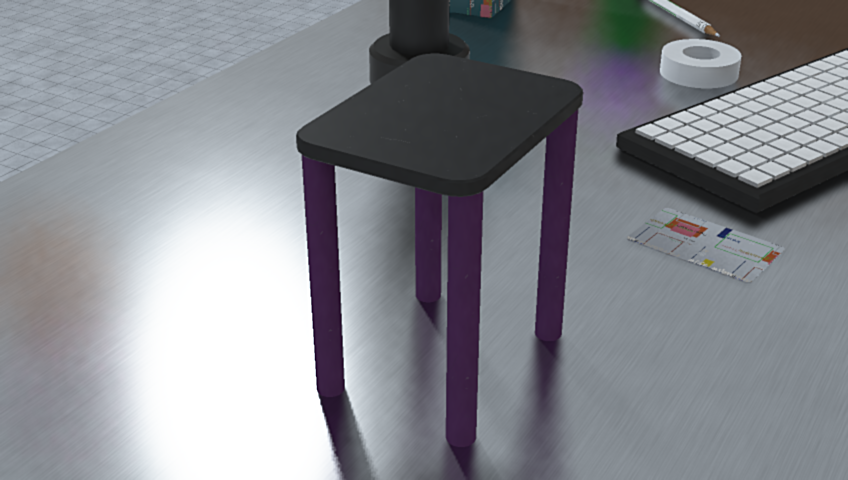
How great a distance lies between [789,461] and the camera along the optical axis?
545 mm

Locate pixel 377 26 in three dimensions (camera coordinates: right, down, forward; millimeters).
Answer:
(-44, -204, 1077)

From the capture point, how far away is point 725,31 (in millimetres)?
1064

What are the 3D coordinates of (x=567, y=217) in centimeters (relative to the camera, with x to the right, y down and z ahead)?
(7.6, -1.2, 59.4)

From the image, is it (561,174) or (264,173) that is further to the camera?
(264,173)

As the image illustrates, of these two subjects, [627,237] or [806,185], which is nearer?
[627,237]

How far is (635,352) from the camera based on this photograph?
0.622 metres

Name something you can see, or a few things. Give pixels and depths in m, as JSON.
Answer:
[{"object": "card", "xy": [707, 245], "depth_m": 0.720}]

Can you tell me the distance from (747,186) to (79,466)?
1.530ft

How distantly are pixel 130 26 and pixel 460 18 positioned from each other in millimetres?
2542

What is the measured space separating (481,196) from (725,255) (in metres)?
0.278

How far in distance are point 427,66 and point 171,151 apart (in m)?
0.317

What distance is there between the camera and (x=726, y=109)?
86.9 centimetres

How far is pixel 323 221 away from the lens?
1.756ft

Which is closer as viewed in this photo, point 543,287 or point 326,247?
point 326,247

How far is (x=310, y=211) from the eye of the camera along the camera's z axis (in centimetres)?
53.4

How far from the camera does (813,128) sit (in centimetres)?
83.5

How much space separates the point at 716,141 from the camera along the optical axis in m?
0.816
